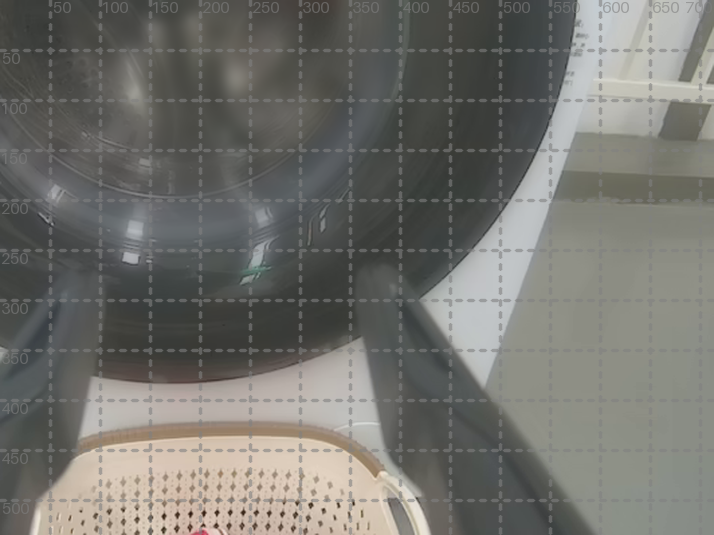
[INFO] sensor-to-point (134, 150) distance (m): 0.495
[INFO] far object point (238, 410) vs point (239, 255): point (238, 410)
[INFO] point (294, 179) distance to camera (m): 0.526
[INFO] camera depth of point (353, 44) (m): 0.474
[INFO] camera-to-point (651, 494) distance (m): 0.866
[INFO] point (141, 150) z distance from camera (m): 0.497
